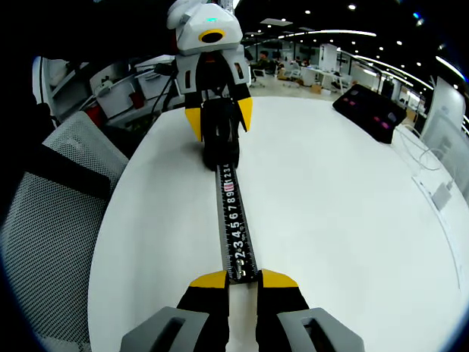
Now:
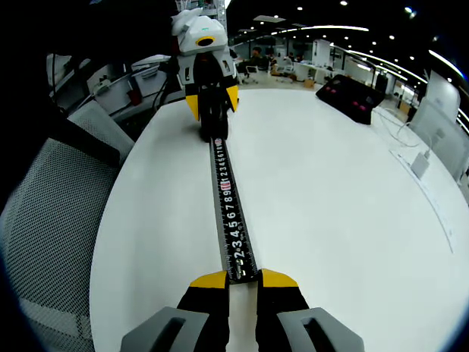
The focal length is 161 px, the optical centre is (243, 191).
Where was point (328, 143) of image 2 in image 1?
[356, 173]
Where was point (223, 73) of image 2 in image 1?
[235, 79]
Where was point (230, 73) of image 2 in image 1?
[243, 80]
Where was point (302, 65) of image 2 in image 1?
[309, 70]
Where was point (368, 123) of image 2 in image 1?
[389, 142]
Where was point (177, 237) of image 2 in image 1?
hidden
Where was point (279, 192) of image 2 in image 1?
[304, 252]
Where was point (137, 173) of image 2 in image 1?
[129, 206]
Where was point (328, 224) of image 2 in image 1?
[355, 289]
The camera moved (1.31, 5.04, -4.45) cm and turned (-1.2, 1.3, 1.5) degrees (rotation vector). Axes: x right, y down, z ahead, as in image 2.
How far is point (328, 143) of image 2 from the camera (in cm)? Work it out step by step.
In image 1: (356, 173)
Lens distortion: too large to triangulate
Depth by eye ≈ 24.6 cm
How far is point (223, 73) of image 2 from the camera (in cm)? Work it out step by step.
In image 1: (235, 79)
Lens distortion: too large to triangulate
Depth by eye ≈ 21.9 cm
